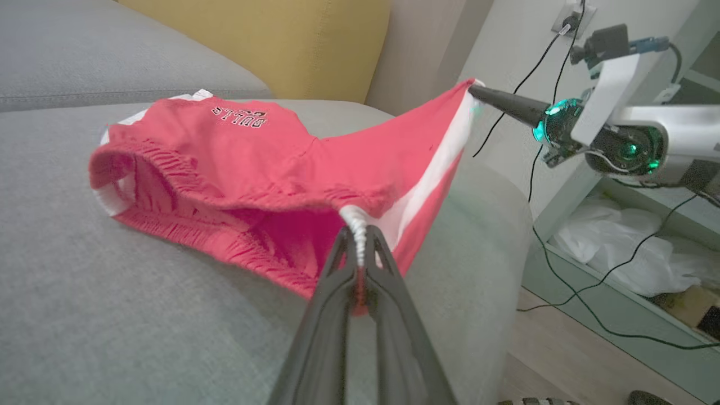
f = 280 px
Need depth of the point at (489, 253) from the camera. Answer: approximately 30.7 centimeters
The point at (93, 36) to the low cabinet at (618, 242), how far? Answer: approximately 143.6 centimeters
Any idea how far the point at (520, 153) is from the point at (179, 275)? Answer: approximately 111.9 centimeters
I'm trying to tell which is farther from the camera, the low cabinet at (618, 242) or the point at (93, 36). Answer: the low cabinet at (618, 242)
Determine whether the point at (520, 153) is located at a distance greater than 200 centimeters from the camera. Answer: no
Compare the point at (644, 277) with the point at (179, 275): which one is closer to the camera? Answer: the point at (179, 275)
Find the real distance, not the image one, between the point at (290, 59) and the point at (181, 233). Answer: approximately 64.0 centimeters
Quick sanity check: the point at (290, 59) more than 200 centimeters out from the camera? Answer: no
